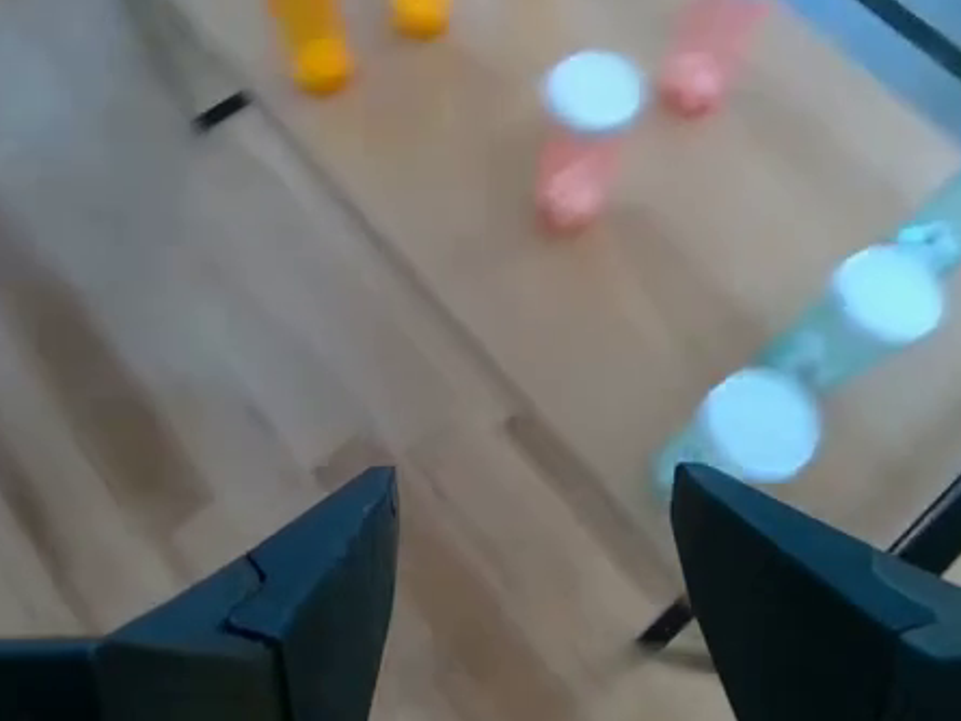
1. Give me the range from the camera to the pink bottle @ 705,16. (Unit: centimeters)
Close to 23 centimeters.
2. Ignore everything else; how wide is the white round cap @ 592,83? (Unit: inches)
It's about 1 inch across.
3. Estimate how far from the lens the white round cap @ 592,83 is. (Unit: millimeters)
Estimated at 197 millimeters.
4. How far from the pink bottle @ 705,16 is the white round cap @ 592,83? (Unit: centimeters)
It's about 6 centimeters.
